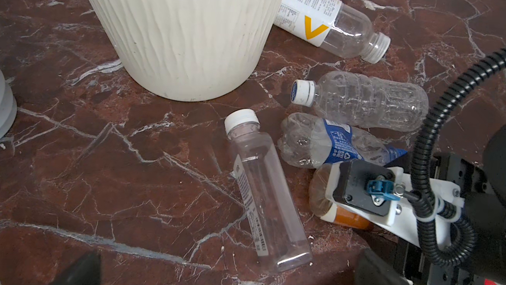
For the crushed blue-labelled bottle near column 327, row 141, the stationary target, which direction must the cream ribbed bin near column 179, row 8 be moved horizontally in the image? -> right
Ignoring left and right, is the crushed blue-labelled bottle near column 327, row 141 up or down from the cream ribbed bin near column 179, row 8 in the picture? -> down
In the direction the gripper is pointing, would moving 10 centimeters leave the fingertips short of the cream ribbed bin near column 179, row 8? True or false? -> true
